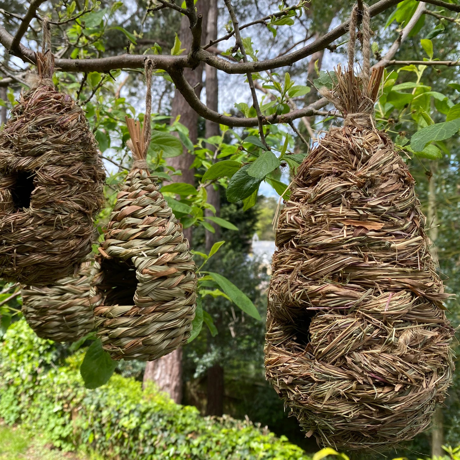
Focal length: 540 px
Width-wise, the twine loop located at 362,39 comes in at 1.2 centimetres.
The distance between the lens and the twine loop located at 362,39 is 33.8 centimetres.
Between the hanging rope located at 135,129 and the twine loop located at 362,39, the distance is 15.5 centimetres.
